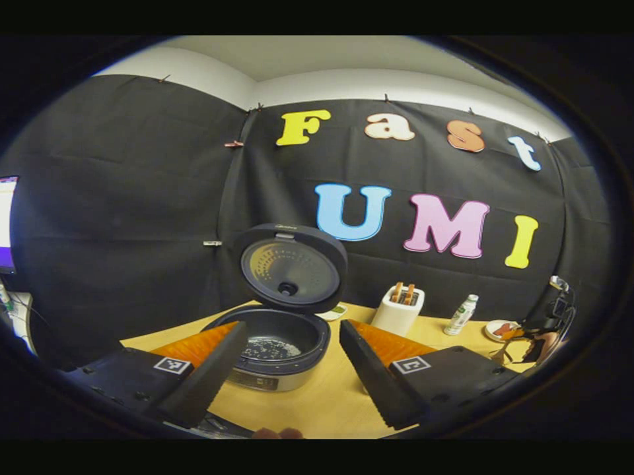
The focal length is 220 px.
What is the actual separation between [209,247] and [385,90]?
1445 millimetres

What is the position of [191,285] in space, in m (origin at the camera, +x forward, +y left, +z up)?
(0.999, 0.698, -0.307)

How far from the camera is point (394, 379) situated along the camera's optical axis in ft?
0.224

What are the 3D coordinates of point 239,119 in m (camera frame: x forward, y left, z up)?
(1.063, 0.462, 0.847)

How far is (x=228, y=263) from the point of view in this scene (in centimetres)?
111.5

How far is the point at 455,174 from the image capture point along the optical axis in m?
0.758

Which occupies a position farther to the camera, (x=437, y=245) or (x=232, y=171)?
(x=232, y=171)

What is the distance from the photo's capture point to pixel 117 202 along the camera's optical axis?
59.6cm

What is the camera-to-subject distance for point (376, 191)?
2.893ft

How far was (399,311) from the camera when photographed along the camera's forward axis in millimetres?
569

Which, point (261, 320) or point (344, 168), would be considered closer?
point (261, 320)

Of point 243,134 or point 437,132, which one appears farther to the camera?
point 243,134

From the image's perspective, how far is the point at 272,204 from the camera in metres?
0.994

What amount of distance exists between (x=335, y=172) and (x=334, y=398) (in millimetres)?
934

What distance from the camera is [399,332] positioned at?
22.42 inches

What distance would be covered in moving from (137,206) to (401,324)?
46.37 inches

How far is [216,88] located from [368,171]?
3.983 feet
